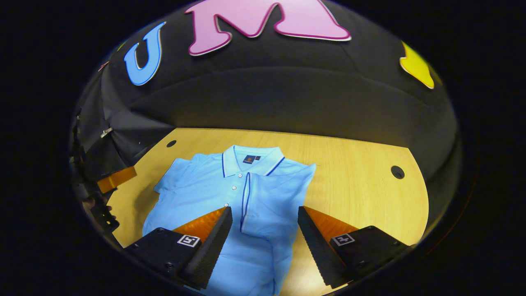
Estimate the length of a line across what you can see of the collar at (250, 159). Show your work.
Real size ≈ 16.9 cm
Endpoints: (222, 161), (283, 158)
Size in the image = √((283 − 222)² + (161 − 158)²) = 61 px
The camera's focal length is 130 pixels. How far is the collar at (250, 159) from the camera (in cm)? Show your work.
Distance from the camera = focal length × real size ÷ size in the image = 130 × 16.9 ÷ 61 = 36.0 cm
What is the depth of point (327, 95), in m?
0.26
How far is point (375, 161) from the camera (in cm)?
26.0
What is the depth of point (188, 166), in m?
0.35
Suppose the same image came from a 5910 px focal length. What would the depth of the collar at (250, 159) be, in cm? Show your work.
Distance from the camera = focal length × real size ÷ size in the image = 5910 × 16.9 ÷ 61 = 1637.4 cm
